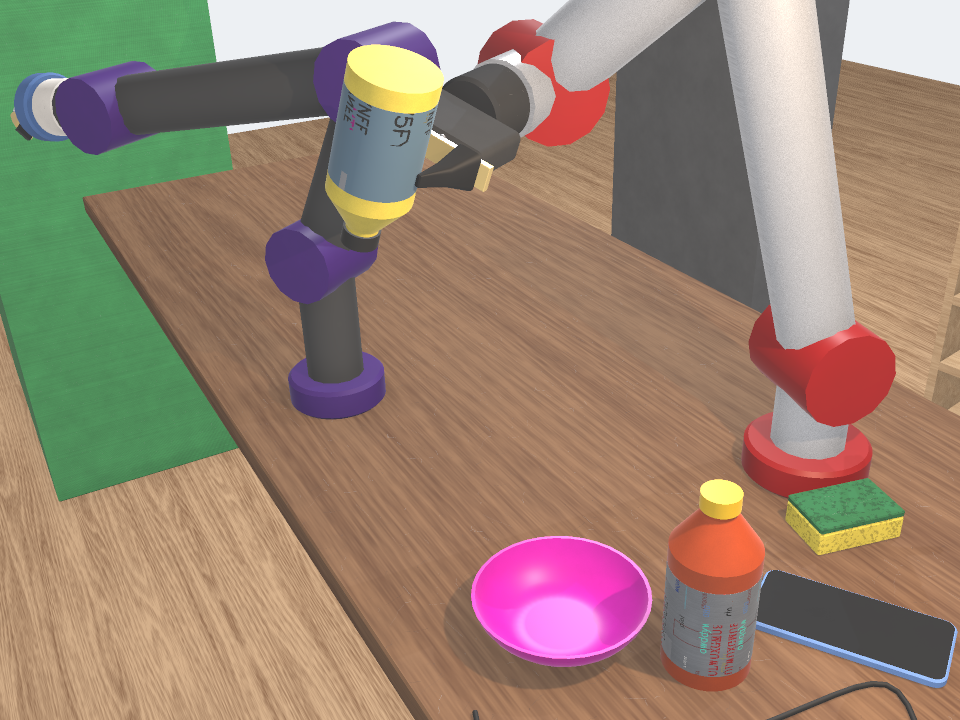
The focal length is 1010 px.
### From the camera's point of view, is the phone at <857, 628> more than 60 inches away?
1: No
2: Yes
1

### Tell me how far into the scene the sponge at <844, 516> sits, measured from the camera.
1: 23 inches
2: 35 inches
2

### Along the viewing direction, how far away is the bottle at <712, 592>?
1: 28 inches
2: 9 inches
3: 16 inches
1

### For this image, is the camera closer to the spot at <692, 689> or not, when compared with the spot at <244, 462>?
1: No
2: Yes
2

### Find the distance between the spot at <764, 7> and the camera.
1: 106 inches
2: 29 inches
3: 15 inches
4: 56 inches
2

### Determine whether the spot at <257, 410> is positioned farther from the camera than the spot at <558, 664>.
1: Yes
2: No
1

